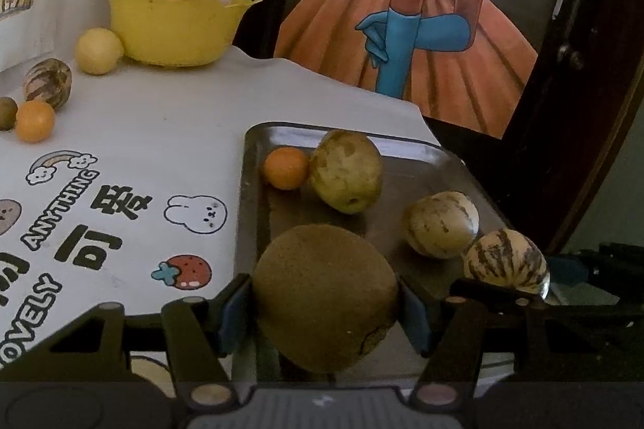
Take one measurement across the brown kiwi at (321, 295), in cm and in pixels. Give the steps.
Physical size ≈ 5.3 cm
Edges: (271, 341), (375, 248)
Apparent size = √((375 − 271)² + (341 − 248)²) = 140 px
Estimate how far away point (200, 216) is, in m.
0.231
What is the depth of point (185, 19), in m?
0.391
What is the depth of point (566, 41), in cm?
76.1
